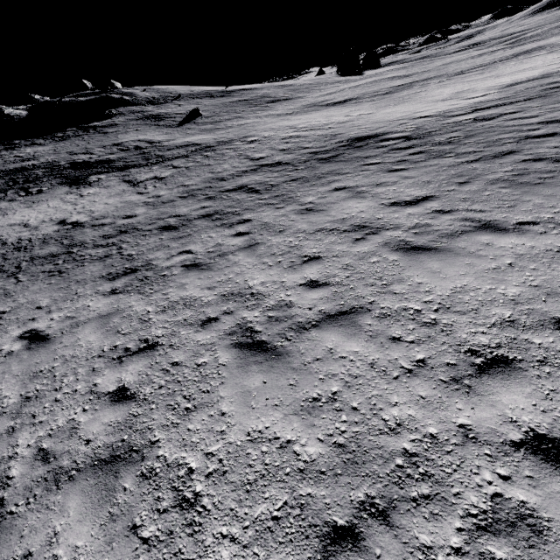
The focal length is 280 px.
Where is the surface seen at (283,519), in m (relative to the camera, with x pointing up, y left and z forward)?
(-2.48, -0.03, 2.90)

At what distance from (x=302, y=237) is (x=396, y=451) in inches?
228

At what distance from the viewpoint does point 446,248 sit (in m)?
5.97

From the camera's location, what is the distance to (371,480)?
2982mm

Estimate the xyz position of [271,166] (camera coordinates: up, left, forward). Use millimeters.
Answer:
(6285, 461, 15531)

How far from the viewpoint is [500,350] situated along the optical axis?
12.5ft

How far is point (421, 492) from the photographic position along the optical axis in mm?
2809

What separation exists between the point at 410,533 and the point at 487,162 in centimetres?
1061

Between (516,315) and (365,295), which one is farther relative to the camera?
(365,295)

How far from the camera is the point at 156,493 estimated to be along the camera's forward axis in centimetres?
339

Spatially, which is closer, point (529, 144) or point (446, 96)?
point (529, 144)

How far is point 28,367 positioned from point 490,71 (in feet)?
130

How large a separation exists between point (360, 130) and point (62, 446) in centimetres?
2007

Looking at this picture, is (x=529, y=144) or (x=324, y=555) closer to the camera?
(x=324, y=555)

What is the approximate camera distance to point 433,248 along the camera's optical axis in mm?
6051

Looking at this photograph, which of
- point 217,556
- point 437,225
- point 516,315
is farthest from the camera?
point 437,225

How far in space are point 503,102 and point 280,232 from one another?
52.8 feet

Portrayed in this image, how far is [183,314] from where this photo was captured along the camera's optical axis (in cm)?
629

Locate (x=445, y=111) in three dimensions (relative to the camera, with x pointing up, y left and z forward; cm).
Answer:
(1009, -993, 1677)

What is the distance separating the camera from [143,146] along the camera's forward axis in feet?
96.4

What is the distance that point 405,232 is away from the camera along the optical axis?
6879mm

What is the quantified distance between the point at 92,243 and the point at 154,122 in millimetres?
35432

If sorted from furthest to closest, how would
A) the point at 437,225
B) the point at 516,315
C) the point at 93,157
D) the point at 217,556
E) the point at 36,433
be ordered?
the point at 93,157, the point at 437,225, the point at 36,433, the point at 516,315, the point at 217,556
